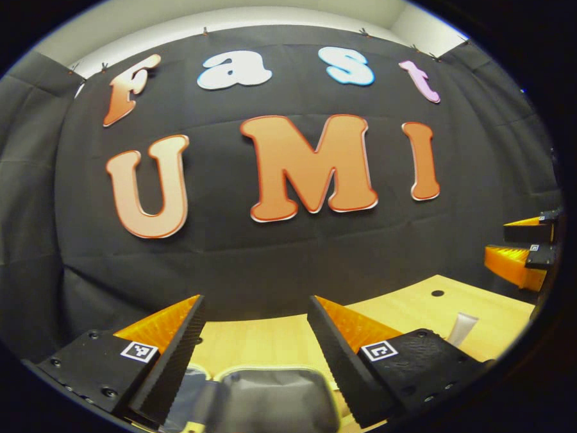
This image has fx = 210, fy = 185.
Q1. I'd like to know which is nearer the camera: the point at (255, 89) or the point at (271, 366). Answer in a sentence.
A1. It looks like the point at (271, 366) is nearer.

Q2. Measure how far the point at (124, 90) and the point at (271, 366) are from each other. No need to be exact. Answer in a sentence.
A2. It's about 116cm.

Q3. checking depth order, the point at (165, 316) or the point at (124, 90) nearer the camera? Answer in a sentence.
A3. The point at (165, 316) sits closer.

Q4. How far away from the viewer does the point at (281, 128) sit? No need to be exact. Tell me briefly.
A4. Close to 56cm.

